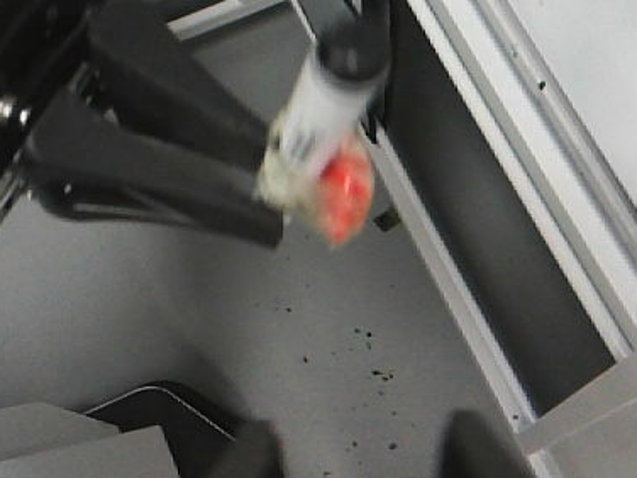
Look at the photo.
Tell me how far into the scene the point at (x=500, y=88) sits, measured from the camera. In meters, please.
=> Looks like 0.405 meters.
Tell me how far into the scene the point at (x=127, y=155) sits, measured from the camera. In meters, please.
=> Looks like 0.223 meters.
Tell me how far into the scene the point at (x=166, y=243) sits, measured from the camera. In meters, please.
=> Looks like 1.250 meters.
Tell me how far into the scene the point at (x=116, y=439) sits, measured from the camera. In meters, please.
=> Looks like 0.847 meters.
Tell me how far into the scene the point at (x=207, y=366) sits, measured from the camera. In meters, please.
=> Looks like 1.180 meters.
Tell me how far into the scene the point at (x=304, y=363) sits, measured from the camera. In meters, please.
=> Looks like 1.173 meters.
